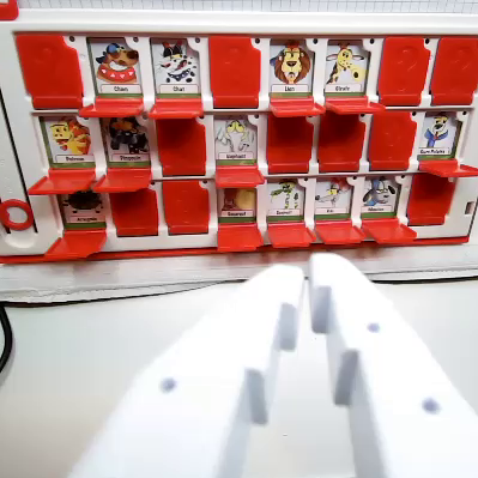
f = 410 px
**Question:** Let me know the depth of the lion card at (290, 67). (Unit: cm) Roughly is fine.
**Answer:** The lion card at (290, 67) sits about 24 cm away.

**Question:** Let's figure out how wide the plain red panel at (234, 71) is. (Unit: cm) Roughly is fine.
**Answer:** Close to 3 cm.

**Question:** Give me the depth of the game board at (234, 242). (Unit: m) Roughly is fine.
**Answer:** It's about 0.26 m away.

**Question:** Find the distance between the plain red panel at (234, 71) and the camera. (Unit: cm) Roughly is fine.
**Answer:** That's 23 cm.

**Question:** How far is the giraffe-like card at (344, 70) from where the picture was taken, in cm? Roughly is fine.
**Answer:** Maybe 24 cm.

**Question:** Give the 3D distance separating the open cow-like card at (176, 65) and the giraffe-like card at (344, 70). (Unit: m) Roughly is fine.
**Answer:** Roughly 0.09 m.

